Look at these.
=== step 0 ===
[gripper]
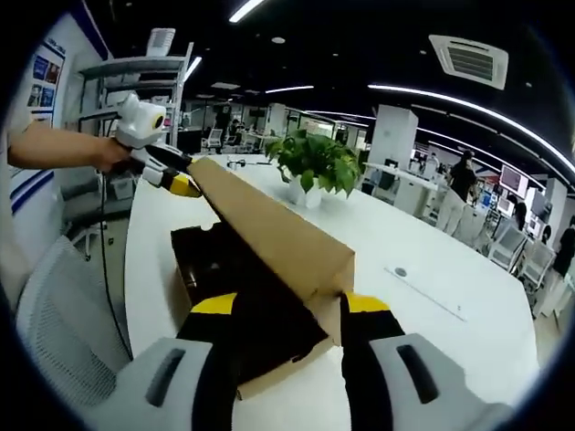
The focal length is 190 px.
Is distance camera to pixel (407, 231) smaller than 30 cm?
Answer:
Nope.
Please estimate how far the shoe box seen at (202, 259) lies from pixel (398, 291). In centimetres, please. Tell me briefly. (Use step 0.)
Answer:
They're about 44.0 cm apart.
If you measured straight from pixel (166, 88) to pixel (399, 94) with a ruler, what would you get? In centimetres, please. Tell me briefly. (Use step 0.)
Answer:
Around 522.9 cm.
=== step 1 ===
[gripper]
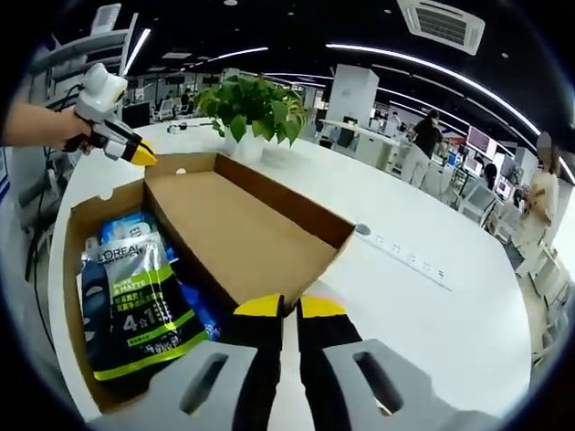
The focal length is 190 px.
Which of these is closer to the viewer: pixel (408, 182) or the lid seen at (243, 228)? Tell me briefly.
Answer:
That would be the lid seen at (243, 228).
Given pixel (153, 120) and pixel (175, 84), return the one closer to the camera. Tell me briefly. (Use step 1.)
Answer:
pixel (153, 120)
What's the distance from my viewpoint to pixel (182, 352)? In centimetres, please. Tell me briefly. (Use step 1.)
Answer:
It's about 10.2 cm away.
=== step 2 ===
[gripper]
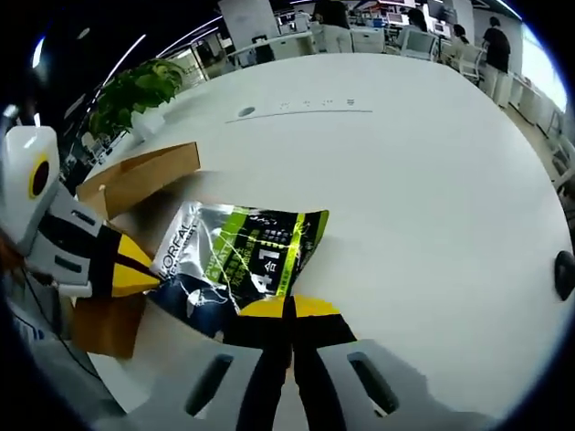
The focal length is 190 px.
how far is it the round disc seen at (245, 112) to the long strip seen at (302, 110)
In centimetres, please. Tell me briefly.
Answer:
Approximately 13.0 cm.
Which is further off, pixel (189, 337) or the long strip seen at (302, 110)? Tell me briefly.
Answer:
The long strip seen at (302, 110) is further away.
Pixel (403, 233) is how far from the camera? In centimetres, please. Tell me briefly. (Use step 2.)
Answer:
Maybe 14.8 cm.
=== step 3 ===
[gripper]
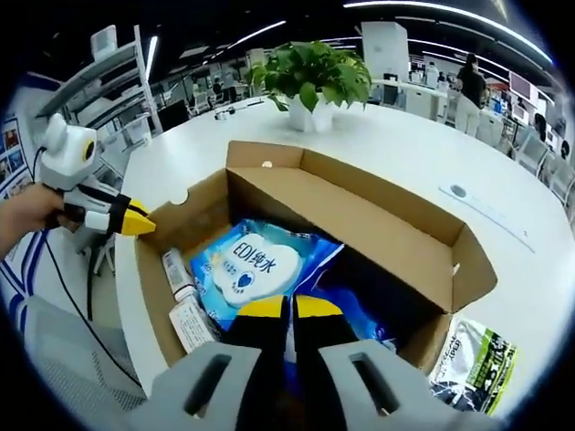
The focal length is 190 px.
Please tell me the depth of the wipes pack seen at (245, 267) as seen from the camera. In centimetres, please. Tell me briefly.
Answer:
It's about 15.6 cm away.
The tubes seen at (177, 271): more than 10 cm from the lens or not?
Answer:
Yep.
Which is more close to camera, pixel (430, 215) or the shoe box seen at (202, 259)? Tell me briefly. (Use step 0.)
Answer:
the shoe box seen at (202, 259)
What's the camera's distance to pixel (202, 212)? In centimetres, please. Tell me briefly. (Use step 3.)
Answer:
Looks like 25.2 cm.
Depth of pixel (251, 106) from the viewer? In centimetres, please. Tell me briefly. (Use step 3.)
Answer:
108.5 cm from the camera.
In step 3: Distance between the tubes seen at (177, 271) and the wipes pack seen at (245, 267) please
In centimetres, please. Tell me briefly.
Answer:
Straight line: 11.3 cm.
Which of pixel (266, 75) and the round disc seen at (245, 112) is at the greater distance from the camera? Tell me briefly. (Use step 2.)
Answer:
The farther one is pixel (266, 75).
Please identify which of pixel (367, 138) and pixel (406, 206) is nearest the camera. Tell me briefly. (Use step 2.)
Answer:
Pixel (406, 206) sits closer.
